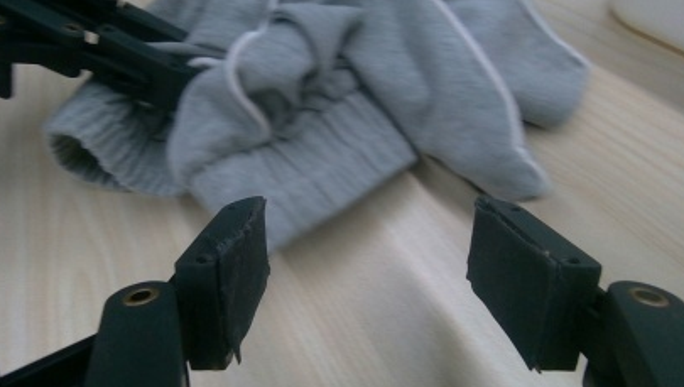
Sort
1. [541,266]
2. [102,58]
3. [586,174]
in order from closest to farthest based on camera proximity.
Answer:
[541,266] → [102,58] → [586,174]

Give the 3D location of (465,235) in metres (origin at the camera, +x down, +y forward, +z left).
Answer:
(0.017, 0.149, -0.050)

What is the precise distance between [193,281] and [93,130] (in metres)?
0.10

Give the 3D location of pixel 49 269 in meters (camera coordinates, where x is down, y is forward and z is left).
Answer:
(0.035, 0.163, 0.134)

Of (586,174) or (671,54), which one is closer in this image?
(586,174)

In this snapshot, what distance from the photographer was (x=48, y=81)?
0.25 meters

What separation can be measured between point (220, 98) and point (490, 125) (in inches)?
3.97

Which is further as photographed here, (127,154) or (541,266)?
(127,154)

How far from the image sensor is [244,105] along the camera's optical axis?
14.0cm

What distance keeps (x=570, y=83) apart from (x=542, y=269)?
0.14 meters

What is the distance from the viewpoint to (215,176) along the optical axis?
0.473ft

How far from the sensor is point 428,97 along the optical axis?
15.5 cm

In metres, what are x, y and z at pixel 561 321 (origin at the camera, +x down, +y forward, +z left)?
(0.025, 0.071, -0.042)

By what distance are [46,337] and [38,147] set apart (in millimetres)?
123

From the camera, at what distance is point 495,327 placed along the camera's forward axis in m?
0.13

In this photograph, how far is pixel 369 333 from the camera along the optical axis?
5.20 inches

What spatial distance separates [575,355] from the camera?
0.238 ft

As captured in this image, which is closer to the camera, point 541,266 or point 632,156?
point 541,266

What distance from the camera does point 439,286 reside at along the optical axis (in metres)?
0.14

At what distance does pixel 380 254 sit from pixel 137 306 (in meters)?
0.10

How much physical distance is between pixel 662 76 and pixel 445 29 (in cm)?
12.1

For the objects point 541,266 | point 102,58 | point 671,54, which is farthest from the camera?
point 671,54

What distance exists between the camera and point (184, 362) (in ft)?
0.18
